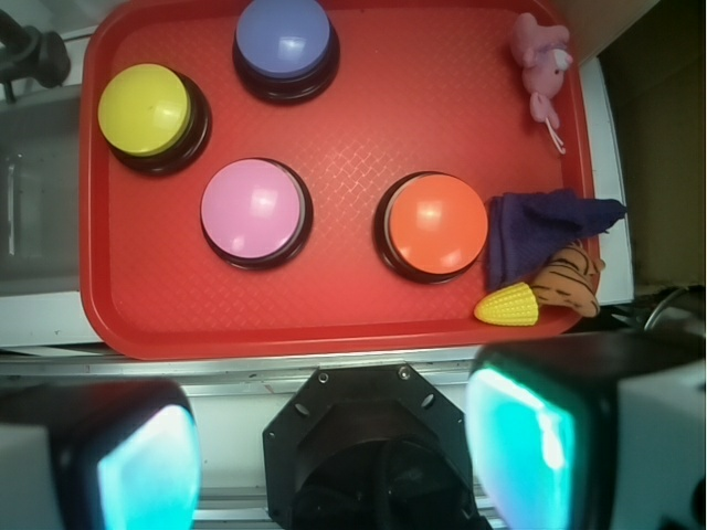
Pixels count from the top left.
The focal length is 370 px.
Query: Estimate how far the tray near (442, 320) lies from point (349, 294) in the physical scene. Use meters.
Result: About 0.078 m, straight-line.
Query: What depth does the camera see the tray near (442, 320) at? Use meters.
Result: 0.293 m from the camera.
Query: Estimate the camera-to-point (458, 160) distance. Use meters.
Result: Somewhere near 0.298 m.
